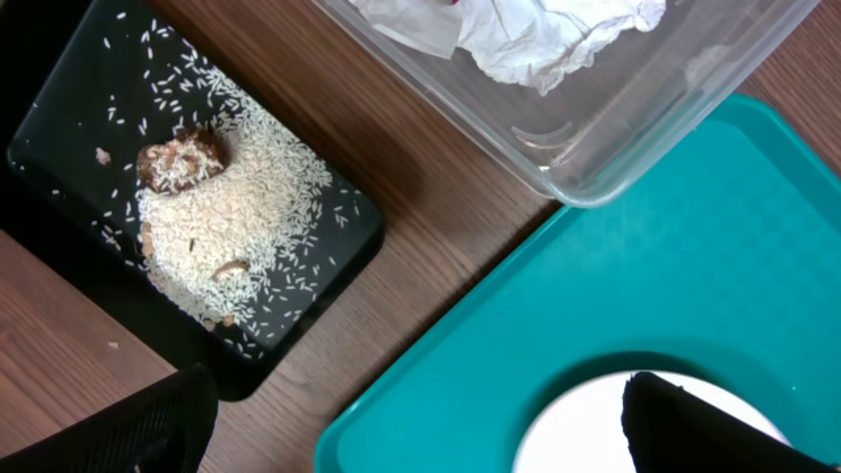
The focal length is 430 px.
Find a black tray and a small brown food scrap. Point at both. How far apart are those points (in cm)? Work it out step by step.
Black tray: pixel (68, 126), depth ≈ 31.2 cm
Small brown food scrap: pixel (179, 163), depth ≈ 28.4 cm
Difference in the image plane ≈ 10.4 cm
Depth difference = 31.2 - 28.4 = 2.8 cm
Total distance = √(difference in the image plane² + depth difference²) = √(10.4² + 2.8²) = 10.8 cm
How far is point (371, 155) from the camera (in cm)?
30.2
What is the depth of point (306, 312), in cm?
32.5
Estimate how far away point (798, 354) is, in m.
0.303
